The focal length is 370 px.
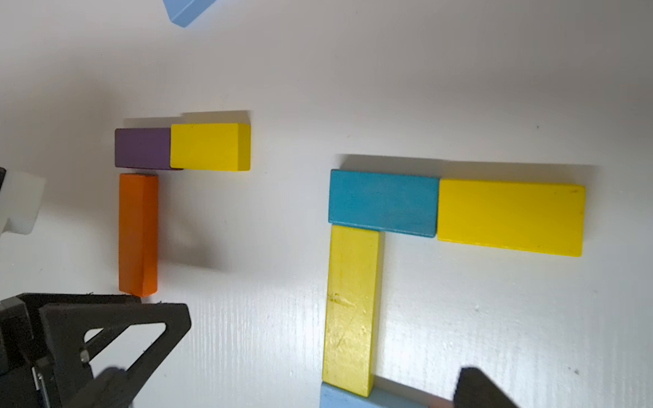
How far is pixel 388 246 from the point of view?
222mm

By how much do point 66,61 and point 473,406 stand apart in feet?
1.240

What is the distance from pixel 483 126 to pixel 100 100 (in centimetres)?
29.0

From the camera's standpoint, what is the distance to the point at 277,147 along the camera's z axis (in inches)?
9.47

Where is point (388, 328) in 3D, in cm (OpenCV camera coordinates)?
(3.4, 6.6, 22.6)

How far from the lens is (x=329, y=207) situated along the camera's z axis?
0.219 metres

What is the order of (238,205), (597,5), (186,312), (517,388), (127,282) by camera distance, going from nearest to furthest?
(597,5)
(517,388)
(186,312)
(238,205)
(127,282)

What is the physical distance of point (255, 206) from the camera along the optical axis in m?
0.250

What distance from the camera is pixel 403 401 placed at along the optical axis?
224mm

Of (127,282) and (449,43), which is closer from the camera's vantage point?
(449,43)

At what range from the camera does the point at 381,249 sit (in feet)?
0.719

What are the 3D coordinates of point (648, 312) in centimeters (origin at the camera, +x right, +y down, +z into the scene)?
(14.1, 4.4, 18.6)

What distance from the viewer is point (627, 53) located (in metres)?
0.180

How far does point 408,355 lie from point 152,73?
256mm

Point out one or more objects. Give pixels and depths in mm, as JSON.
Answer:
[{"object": "purple block", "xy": [144, 147], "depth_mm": 268}]

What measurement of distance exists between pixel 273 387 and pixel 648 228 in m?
0.218

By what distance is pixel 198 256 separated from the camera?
0.270 m

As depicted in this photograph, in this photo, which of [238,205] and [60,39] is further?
[60,39]
